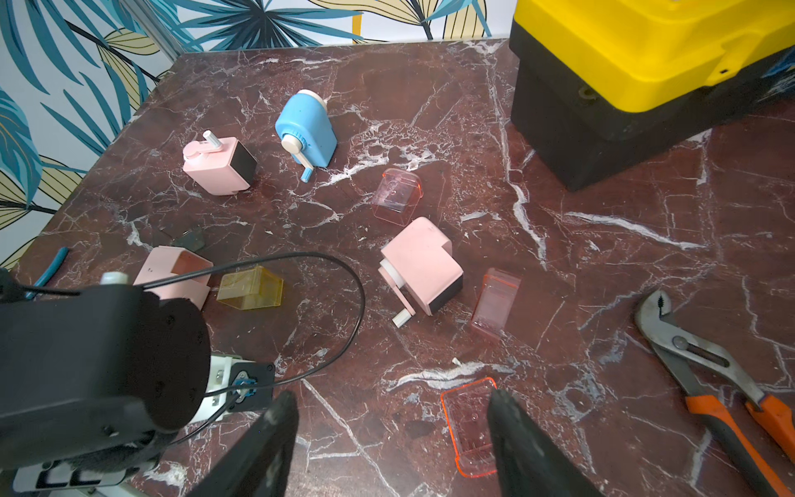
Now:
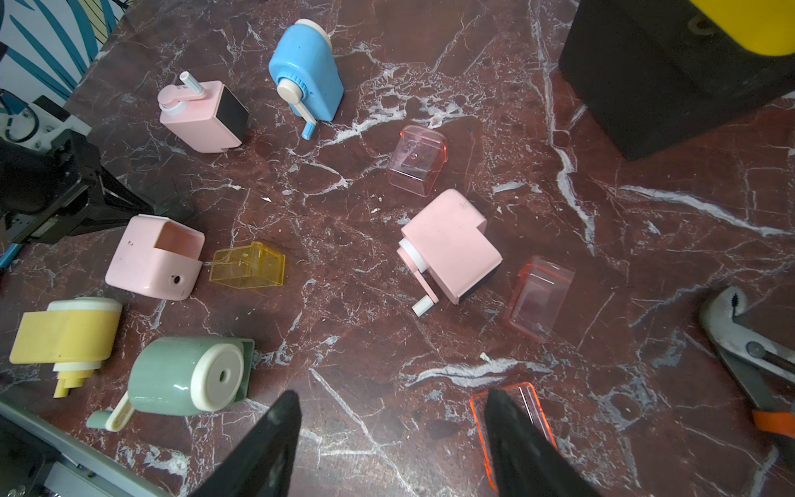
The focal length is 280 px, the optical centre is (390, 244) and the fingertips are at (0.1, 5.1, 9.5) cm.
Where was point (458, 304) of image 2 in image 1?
[432, 315]
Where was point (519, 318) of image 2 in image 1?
[485, 325]
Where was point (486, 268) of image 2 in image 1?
[449, 279]
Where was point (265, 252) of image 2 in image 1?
[265, 275]
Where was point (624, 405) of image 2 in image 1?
[578, 399]
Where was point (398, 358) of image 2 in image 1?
[380, 366]
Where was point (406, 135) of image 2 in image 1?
[387, 176]
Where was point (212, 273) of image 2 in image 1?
[218, 297]
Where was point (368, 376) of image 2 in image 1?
[354, 384]
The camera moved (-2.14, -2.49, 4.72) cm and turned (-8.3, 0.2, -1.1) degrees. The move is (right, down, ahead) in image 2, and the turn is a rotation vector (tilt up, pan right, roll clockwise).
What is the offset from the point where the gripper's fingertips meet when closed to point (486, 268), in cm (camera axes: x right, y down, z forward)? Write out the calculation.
In image 1: (449, 279)
Lens distortion: small
Without the rotation = (449, 279) rotated by (8.3, -0.2, 1.1) degrees = (447, 239)
Disparity in x = 447 - 486 = -39 px
Pixels from centre = 447 - 390 = 57 px
Depth = (focal length · move right - pixels from centre · move ahead) / disparity = (280 · (-2.14) - 57 · 4.72) / (-39) = (-599.2 - 269.04) / (-39) = -868.24 / (-39) = 22.3 cm
Right of the camera ≈ 7.7 cm
Down from the camera ≈ 1.7 cm
Offset = (right, down, depth) - fingertips = (7.7, 1.7, 22.3) - (0.1, 5.1, 9.5) = (7.6, -3.4, 12.8) cm
Would closing now pinch that exact spot? no
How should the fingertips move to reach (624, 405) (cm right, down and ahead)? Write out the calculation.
In image 1: (578, 399)
Lens distortion: small
Without the rotation = (578, 399) rotated by (8.3, -0.2, 1.1) degrees = (562, 353)
Disparity in x = 562 - 624 = -62 px
Pixels from centre = 562 - 390 = 172 px
Depth = (focal length · move right - pixels from centre · move ahead) / disparity = (280 · (-2.14) - 172 · 4.72) / (-62) = (-599.2 - 811.84) / (-62) = -1411.04 / (-62) = 22.8 cm
Right of the camera ≈ 19.2 cm
Down from the camera ≈ 12.3 cm
Offset = (right, down, depth) - fingertips = (19.2, 12.3, 22.8) - (0.1, 5.1, 9.5) = (19.1, 7.2, 13.3) cm
Would closing now pinch that exact spot? no
